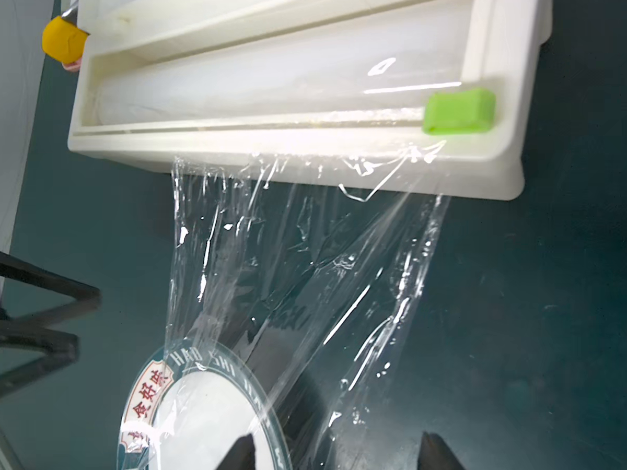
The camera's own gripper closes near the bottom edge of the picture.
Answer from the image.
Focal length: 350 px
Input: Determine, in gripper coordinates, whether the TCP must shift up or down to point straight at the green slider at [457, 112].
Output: To aim directly at the green slider at [457, 112], the end effector must shift, in its own frame, up.
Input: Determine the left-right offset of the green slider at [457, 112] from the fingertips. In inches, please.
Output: Best guess: 1.5 in right.
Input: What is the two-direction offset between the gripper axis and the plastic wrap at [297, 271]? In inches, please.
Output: It's 0.9 in left and 1.1 in down in the gripper's frame.
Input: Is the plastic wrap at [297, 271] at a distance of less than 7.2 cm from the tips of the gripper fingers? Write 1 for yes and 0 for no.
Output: 0
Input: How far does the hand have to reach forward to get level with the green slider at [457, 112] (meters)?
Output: 0.060 m or so.
